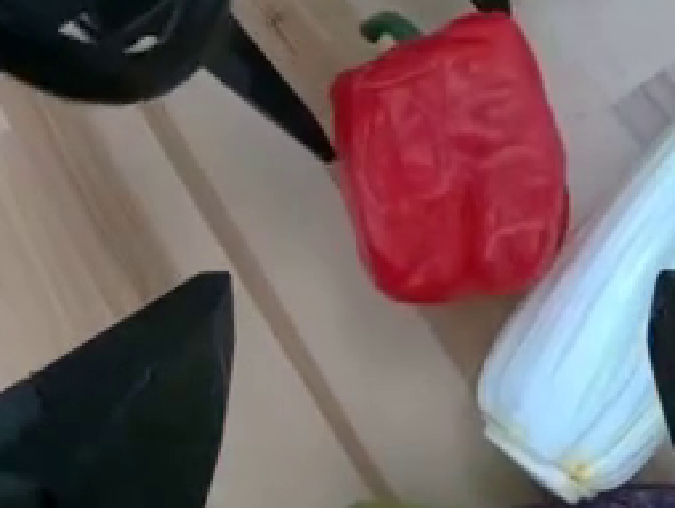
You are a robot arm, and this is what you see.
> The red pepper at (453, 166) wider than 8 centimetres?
No.
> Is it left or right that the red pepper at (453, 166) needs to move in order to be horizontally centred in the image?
left
